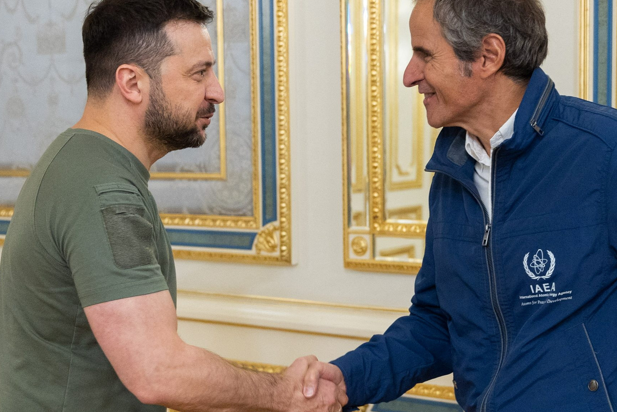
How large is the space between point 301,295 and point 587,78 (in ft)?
3.42

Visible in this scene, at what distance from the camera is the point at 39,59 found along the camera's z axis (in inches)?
130

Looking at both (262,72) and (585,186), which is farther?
(262,72)

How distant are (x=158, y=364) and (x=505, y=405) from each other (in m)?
0.59

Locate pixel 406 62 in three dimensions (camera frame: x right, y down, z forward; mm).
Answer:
(263, -382, 2556)

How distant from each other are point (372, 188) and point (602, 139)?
1.10 m

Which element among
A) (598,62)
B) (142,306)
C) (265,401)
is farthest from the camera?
(598,62)

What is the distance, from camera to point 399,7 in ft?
8.35

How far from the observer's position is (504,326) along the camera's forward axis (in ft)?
5.43

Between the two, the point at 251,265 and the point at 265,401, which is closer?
the point at 265,401

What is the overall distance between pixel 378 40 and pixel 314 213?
54 cm

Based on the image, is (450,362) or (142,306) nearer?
(142,306)

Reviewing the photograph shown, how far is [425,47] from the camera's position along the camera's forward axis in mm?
1753

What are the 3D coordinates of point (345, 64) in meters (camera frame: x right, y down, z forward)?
(0.10, -0.38, 2.63)

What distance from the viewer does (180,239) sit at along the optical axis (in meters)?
3.02

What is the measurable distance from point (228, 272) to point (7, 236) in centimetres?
125

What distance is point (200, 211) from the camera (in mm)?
2964

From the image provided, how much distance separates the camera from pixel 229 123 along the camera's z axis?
2.86m

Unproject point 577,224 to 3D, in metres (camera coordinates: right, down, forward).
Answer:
(0.45, 0.03, 1.58)

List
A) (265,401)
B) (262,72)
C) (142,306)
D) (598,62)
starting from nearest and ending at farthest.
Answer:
(142,306) → (265,401) → (598,62) → (262,72)

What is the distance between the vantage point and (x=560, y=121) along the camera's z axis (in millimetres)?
1638

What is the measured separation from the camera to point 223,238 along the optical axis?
2.92 metres

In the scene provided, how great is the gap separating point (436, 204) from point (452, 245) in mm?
110
